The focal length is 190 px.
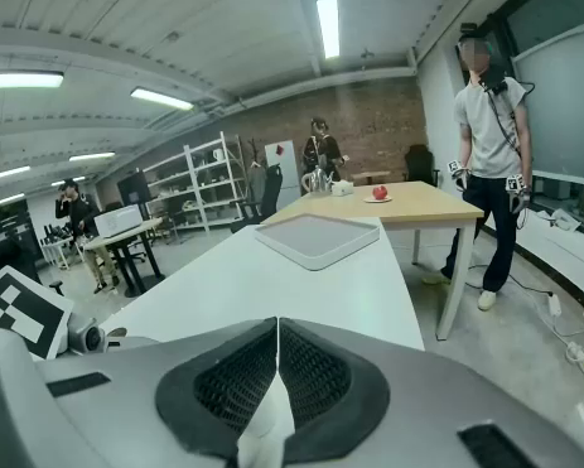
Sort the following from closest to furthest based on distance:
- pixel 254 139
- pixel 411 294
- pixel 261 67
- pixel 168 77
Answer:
1. pixel 411 294
2. pixel 168 77
3. pixel 261 67
4. pixel 254 139

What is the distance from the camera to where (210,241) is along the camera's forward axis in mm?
3492

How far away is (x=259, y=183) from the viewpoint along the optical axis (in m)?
3.586

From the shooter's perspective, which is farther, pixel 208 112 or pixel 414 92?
pixel 208 112

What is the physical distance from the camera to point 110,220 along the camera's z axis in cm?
152.4

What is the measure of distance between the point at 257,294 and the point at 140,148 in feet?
21.439

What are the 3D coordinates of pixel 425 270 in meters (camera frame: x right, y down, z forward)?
(1.199, 0.333, 1.525)

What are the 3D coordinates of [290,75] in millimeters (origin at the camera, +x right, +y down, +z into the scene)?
(15, -3045, 3011)

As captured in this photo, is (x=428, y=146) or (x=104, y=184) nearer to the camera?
(x=428, y=146)

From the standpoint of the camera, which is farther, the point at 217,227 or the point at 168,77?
the point at 217,227

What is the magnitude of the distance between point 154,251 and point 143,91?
297.8 cm

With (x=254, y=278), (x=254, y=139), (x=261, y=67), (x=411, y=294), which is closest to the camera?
(x=254, y=278)

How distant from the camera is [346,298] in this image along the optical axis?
32.7cm

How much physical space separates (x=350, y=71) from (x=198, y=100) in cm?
309.0

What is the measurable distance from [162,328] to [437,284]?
1.774 m

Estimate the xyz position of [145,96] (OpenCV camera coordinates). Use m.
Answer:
(-2.004, -1.904, 1.849)

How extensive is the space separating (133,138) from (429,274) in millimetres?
6650

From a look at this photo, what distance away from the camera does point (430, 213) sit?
0.678m

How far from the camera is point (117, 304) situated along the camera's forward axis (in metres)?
1.709

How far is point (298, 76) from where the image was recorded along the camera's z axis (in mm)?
3099

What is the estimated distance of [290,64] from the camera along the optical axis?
104.16 inches

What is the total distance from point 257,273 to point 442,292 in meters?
1.505

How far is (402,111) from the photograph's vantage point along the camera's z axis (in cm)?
299.5
